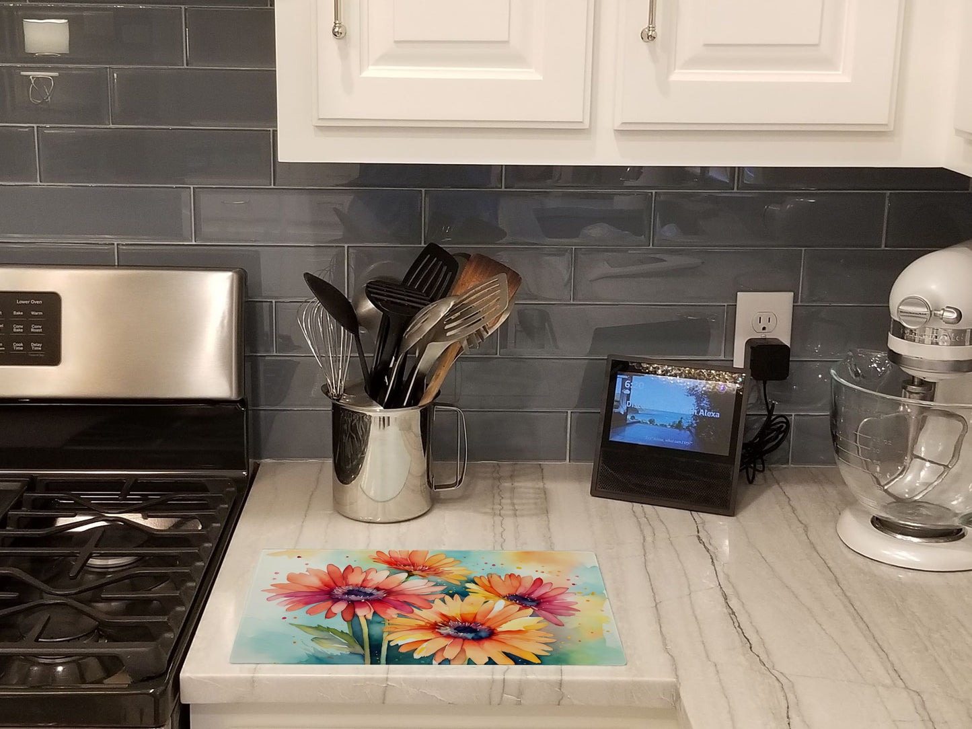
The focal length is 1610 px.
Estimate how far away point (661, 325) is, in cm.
200.2
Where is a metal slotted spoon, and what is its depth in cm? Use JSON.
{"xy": [460, 325], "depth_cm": 181.1}
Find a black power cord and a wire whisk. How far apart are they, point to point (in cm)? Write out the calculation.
Black power cord: pixel (763, 440), depth ≈ 201.4 cm
Wire whisk: pixel (327, 345), depth ≈ 199.2 cm
Gap in the image plane ≈ 55.8 cm
Depth gap = 201.4 - 199.2 = 2.2 cm
Distance = √(gap in the image plane² + depth gap²) = √(55.8² + 2.2²) = 55.8 cm
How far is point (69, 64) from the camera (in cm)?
189.8
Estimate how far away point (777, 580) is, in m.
1.73
